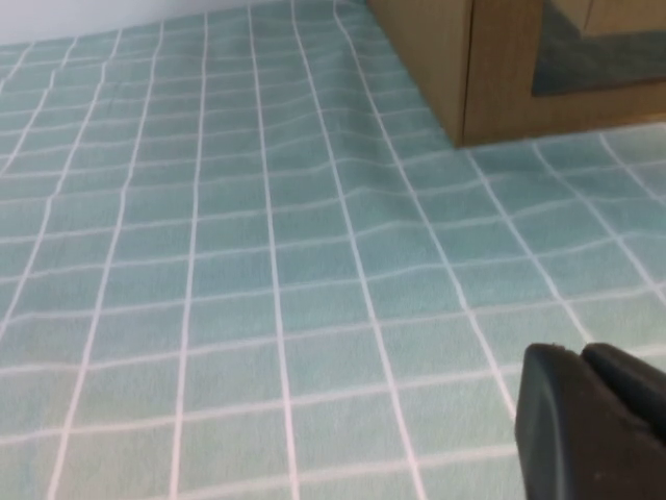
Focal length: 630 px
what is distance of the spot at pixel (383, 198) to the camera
0.399m or so.

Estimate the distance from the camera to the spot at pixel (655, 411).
I'd say 0.088m.

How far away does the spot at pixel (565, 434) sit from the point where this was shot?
Looks like 0.081m.

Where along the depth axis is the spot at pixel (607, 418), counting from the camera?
I'd estimate 0.086m.

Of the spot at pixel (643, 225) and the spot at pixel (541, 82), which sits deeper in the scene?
I'd go with the spot at pixel (541, 82).

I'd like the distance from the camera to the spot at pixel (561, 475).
Around 0.072m.

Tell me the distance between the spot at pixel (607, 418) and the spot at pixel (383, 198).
About 0.319m apart.

